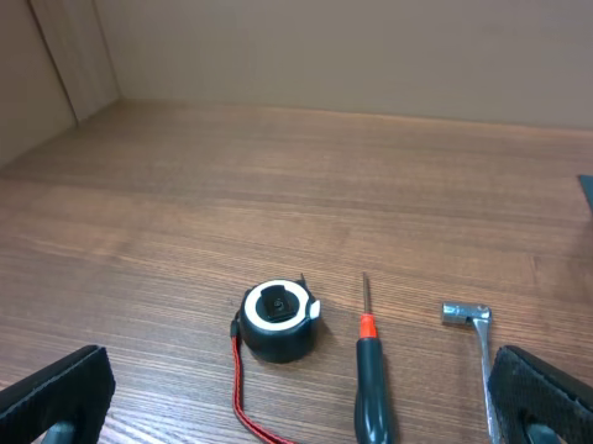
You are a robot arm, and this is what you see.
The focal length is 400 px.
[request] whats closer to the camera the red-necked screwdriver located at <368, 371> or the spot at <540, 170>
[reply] the red-necked screwdriver located at <368, 371>
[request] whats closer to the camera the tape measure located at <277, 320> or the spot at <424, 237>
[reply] the tape measure located at <277, 320>
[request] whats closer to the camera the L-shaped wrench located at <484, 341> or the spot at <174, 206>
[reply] the L-shaped wrench located at <484, 341>
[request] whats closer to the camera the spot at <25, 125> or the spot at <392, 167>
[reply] the spot at <392, 167>
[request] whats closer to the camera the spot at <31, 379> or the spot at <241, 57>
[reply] the spot at <31, 379>
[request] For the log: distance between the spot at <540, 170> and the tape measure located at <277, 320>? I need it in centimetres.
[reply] 36.9 cm
